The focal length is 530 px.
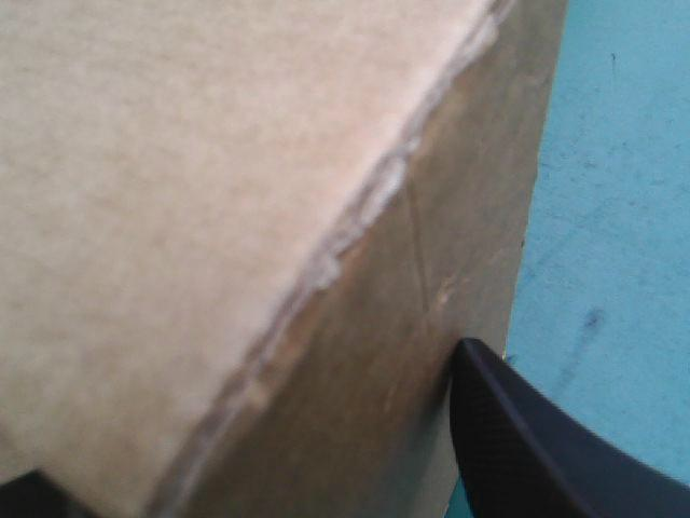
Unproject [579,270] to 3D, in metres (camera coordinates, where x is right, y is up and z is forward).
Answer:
(0.103, -0.016, 0.235)

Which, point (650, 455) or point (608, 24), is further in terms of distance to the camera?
point (608, 24)

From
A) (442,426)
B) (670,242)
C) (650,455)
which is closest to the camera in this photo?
(442,426)

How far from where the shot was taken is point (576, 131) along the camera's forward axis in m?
0.266

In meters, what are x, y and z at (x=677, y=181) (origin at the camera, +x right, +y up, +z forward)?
(0.151, 0.024, 0.244)

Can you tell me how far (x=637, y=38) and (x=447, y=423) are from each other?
0.246 m

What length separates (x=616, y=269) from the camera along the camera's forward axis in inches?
9.12

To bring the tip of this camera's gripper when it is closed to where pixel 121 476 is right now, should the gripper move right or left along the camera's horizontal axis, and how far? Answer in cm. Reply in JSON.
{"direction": "left", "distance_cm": 2.4}

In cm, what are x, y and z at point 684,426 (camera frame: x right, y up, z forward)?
(12.6, -7.2, 19.9)

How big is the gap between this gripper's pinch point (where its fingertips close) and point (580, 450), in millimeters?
56

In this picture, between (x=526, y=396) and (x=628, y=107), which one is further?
(x=628, y=107)

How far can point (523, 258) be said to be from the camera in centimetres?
24.3

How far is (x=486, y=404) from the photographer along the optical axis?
0.096m

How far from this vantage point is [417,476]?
0.129 meters

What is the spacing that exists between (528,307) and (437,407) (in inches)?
4.96

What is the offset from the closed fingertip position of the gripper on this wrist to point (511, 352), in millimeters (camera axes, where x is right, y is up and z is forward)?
(69, -18, 102)

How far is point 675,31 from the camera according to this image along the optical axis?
0.920 feet

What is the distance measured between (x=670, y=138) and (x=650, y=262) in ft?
0.217

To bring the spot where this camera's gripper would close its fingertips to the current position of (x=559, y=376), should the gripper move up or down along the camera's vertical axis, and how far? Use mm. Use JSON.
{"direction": "down", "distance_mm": 25}

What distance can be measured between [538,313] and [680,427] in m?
0.064

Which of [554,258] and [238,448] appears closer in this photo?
[238,448]

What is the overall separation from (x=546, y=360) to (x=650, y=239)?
72mm

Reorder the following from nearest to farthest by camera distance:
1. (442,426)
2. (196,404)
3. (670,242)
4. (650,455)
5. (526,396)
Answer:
1. (196,404)
2. (526,396)
3. (442,426)
4. (650,455)
5. (670,242)

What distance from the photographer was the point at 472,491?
4.12 inches

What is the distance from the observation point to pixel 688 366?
208 millimetres

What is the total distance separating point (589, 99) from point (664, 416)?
154 millimetres

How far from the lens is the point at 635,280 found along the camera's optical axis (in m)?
0.228
